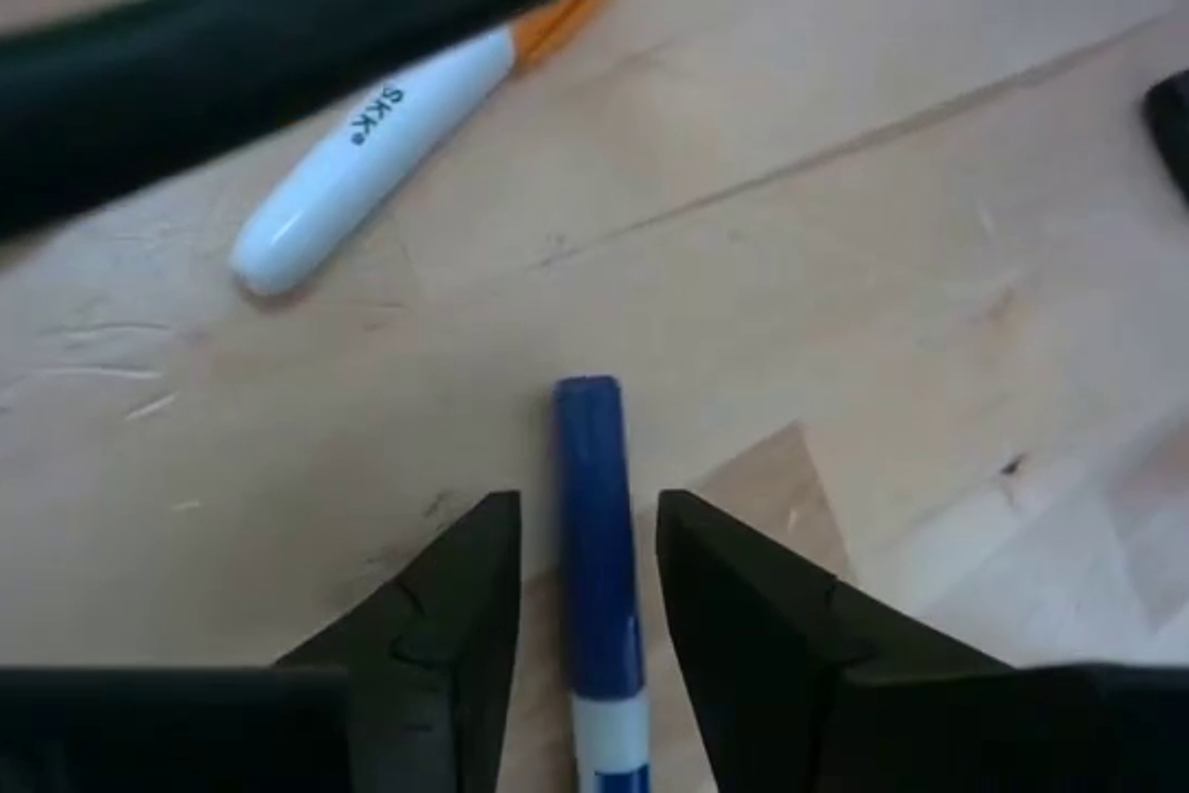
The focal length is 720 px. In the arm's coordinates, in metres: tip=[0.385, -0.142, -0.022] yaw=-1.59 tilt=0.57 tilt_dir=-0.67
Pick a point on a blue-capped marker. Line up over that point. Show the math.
Blue-capped marker: at (591, 496)
Where the gripper would land: (594, 527)
Offset right in the image ≈ -0.009 m
Offset up in the image ≈ 0.005 m
Image right, in the arm's axes = (cos(yaw), sin(yaw)) = (cos(-1.59), sin(-1.59)) = (-0.019, -1.000)
Image up, in the arm's axes = (-sin(yaw), cos(yaw)) = (1.000, -0.019)
Move = offset right * image right + offset up * image up = -0.009 * (-0.019, -1.000) + 0.005 * (1.000, -0.019) = (0.005, 0.009) m
Goal = tip + move = (0.385, -0.142) + (0.005, 0.009) = (0.390, -0.133) m
Distance to move = sqrt(0.005^2 + 0.009^2) = 0.010 m
Lined up before moving (within 0.02 m)? 0.010 < 0.02, so yes
